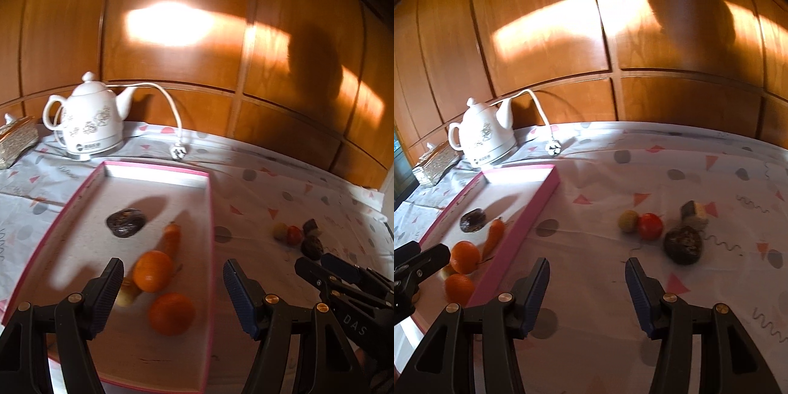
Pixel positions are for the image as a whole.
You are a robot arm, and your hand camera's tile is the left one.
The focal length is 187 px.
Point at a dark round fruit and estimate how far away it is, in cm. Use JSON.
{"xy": [126, 222], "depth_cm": 20.5}
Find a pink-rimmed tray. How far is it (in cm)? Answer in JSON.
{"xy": [207, 212], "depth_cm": 24.3}
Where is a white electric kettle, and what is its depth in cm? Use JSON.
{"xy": [89, 121], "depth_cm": 32.4}
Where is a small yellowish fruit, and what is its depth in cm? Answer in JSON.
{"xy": [127, 295], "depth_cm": 15.1}
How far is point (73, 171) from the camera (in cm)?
32.4
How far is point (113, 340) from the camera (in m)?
0.133
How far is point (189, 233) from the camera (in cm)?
23.9
